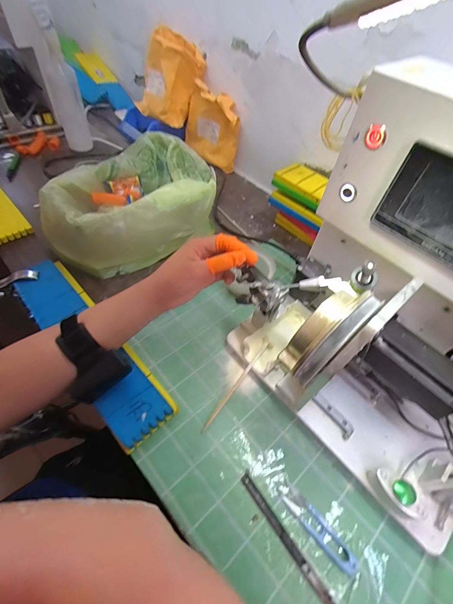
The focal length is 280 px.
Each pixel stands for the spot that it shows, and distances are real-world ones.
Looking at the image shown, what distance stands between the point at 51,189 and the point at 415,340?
57.7cm

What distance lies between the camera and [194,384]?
410mm

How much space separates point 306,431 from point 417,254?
260 millimetres

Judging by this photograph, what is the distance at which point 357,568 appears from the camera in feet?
0.985

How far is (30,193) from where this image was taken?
2.125 feet

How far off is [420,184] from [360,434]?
11.84 inches

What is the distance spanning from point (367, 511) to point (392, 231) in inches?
12.84

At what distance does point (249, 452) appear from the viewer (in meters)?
0.361

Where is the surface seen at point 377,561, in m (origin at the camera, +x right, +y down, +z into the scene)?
(0.165, 0.283, 0.309)

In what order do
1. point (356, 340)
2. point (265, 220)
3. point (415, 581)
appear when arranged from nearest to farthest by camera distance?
point (356, 340)
point (415, 581)
point (265, 220)

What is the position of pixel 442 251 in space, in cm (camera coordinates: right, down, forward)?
(20.9, -4.9, 27.5)

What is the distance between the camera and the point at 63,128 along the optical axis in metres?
0.746

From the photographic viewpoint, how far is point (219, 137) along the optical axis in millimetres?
737

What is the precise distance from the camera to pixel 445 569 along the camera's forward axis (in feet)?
1.019

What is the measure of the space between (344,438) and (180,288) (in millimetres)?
286

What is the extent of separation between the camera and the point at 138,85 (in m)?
0.919

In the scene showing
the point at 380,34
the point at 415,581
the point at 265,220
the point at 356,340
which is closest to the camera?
the point at 356,340

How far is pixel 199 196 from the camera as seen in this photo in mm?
526

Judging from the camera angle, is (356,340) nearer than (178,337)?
Yes

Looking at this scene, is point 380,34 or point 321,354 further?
point 380,34

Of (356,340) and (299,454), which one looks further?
(299,454)

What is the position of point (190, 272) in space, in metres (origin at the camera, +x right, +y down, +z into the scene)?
(-0.046, -0.037, 0.361)

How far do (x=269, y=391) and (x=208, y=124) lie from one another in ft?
2.263
